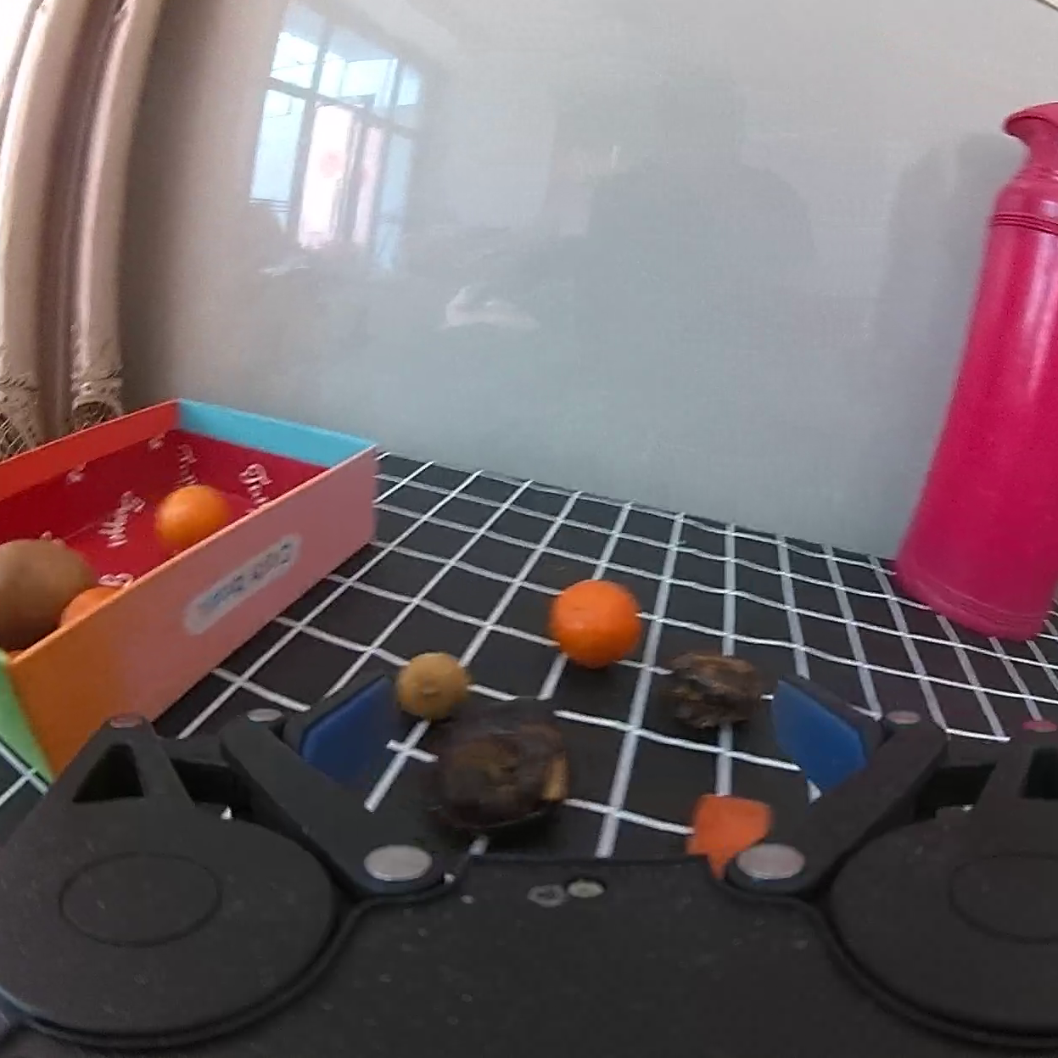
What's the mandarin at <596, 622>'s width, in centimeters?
4 centimeters
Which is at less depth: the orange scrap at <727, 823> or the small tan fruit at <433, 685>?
The orange scrap
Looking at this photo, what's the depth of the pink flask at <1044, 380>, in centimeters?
32 centimeters
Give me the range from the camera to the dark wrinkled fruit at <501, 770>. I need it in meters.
0.19 meters
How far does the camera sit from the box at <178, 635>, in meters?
0.20 meters
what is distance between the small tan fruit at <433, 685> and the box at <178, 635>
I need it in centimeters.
10 centimeters
